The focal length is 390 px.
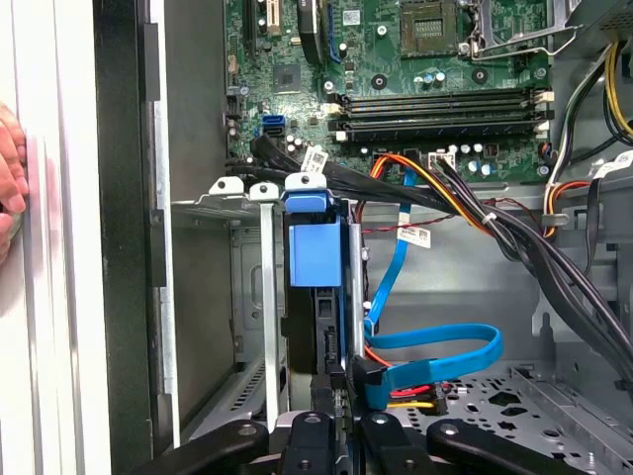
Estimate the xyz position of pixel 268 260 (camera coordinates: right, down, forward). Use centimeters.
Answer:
(-2.0, 0.8, 17.1)

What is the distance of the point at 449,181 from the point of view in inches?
9.99

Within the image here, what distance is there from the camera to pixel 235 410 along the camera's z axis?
0.220 metres

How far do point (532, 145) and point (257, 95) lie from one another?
0.699ft

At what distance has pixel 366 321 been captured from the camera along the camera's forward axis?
0.781 ft

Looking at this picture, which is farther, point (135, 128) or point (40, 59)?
point (40, 59)

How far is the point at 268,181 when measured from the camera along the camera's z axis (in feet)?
0.855

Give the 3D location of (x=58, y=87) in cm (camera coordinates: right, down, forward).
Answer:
(-22.8, -13.8, 34.6)

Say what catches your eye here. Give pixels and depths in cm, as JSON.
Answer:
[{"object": "disk", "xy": [318, 259], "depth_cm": 16.5}, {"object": "metal drive cage", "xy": [229, 189], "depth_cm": 16.8}]

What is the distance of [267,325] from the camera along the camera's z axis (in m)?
0.171

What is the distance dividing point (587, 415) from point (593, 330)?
85 millimetres

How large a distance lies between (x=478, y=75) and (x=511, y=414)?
23.8 cm

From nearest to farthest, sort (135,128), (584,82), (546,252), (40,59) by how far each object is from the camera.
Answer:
1. (135,128)
2. (546,252)
3. (584,82)
4. (40,59)

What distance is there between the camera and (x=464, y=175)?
0.295 meters

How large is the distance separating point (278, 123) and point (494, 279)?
0.210 meters

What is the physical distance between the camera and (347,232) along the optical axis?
176mm

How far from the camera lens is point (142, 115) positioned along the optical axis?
15.7 centimetres

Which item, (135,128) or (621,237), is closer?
(135,128)
